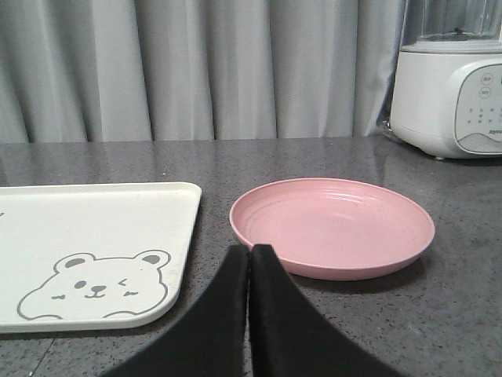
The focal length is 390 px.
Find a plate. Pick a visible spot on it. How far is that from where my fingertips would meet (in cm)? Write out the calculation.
Where the fingertips would meet: pixel (251, 273), depth ≈ 12.0 cm
Plate: pixel (330, 228), depth ≈ 41.2 cm
Ahead = object depth - fingertip depth = 41.2 - 12.0 = 29.2 cm
Right of the fingertips ≈ 8.4 cm
Down from the fingertips ≈ 2.5 cm
Straight-line distance = sqrt(ahead^2 + right^2 + down^2) = sqrt(29.2^2 + 8.4^2 + 2.5^2) = 30.5 cm
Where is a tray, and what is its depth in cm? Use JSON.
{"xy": [92, 258], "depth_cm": 36.9}
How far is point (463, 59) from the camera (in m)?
0.559
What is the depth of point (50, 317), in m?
0.294
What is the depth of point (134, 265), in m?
0.356
